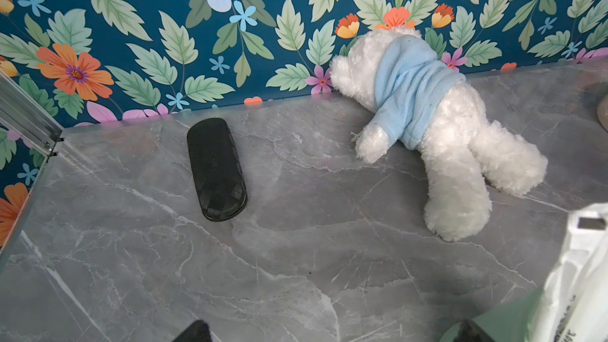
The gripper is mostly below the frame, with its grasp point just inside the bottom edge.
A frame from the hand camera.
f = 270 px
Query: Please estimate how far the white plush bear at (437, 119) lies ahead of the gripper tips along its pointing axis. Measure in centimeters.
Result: 25.6 cm
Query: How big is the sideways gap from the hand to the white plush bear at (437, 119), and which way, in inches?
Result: 4.7 in right
